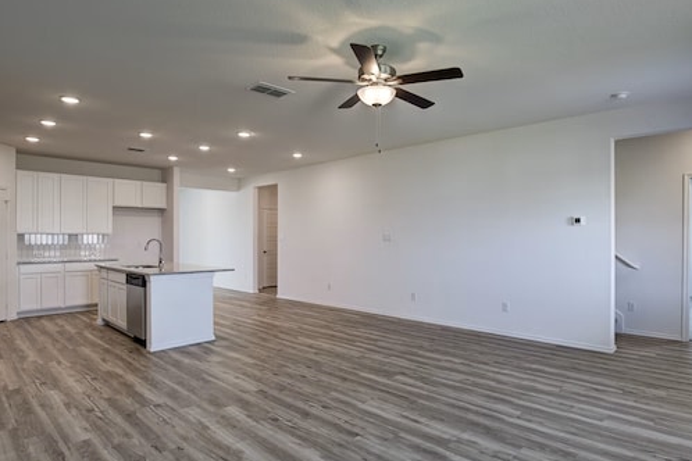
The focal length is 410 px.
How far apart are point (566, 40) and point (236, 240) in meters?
8.78

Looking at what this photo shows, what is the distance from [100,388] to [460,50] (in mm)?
4156

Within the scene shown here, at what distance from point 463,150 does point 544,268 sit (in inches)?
79.7

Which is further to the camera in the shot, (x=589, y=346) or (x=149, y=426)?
(x=589, y=346)

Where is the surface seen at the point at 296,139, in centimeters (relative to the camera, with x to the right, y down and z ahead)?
(-71, -134, 615)

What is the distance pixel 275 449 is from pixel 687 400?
327 cm

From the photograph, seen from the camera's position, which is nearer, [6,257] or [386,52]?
[386,52]

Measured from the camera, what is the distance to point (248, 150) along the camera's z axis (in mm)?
7037

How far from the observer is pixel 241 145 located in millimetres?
6611

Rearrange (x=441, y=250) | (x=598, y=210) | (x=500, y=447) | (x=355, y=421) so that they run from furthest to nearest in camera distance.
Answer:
(x=441, y=250) → (x=598, y=210) → (x=355, y=421) → (x=500, y=447)

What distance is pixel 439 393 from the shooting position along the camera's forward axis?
346cm

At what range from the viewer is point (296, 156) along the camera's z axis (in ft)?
24.5

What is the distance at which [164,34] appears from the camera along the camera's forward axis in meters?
2.98

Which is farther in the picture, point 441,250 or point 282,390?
point 441,250

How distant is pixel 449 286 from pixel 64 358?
4.84 metres

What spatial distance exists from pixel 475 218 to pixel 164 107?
415 cm

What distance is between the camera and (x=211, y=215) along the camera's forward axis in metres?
11.2

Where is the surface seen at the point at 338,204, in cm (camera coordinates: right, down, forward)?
(-12, -49, 787)

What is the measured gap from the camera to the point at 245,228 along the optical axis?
33.3 ft

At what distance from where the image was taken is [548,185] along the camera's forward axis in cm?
504

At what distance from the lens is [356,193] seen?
753 centimetres

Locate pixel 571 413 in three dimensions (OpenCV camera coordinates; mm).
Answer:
(1727, 1395, 3000)

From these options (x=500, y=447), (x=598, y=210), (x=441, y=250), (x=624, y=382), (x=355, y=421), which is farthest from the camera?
(x=441, y=250)
